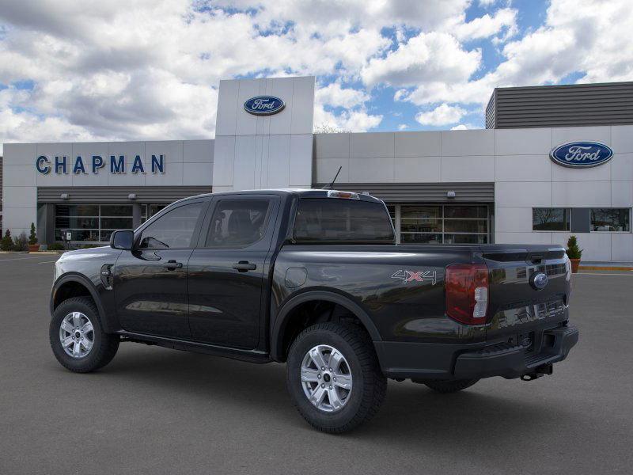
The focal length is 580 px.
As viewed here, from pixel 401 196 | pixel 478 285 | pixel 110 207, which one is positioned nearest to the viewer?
pixel 478 285

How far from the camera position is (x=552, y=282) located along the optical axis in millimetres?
4504

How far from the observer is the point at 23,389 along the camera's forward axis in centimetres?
537

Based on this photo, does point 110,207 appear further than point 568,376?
Yes

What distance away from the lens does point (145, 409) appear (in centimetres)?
485

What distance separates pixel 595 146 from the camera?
2545 cm

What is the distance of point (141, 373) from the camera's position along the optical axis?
6141 mm

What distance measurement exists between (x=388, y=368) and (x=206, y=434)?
143cm

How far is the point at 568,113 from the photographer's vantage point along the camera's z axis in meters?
30.2

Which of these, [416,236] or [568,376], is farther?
[416,236]

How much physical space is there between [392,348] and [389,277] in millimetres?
488

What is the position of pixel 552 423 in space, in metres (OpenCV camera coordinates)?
(1.84, 1.46, 4.56)

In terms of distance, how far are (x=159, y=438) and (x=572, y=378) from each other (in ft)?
13.7

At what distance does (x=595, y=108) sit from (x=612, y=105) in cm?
83

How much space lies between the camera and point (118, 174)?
3109cm

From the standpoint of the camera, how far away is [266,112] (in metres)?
27.8

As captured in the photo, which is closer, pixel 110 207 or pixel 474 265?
pixel 474 265

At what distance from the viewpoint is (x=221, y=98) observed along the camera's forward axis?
1130 inches

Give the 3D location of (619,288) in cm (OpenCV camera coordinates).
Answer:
(801, 135, 1541)

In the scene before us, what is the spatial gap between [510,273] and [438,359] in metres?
0.79

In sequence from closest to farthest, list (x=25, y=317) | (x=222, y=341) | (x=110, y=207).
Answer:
(x=222, y=341) < (x=25, y=317) < (x=110, y=207)

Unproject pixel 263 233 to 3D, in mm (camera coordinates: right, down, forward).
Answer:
(-455, -30, 4969)

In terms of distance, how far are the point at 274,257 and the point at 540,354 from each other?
85.7 inches
